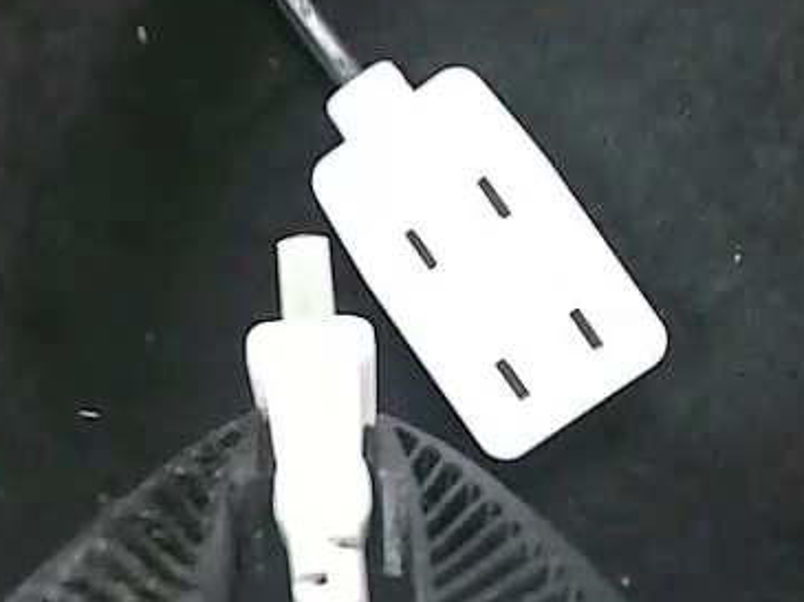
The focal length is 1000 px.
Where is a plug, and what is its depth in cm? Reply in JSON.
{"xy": [309, 351], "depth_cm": 12.8}
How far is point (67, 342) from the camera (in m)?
0.161
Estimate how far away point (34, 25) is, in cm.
15.7
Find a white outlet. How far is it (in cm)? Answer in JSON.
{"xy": [492, 261], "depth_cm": 14.4}
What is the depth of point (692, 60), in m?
0.152
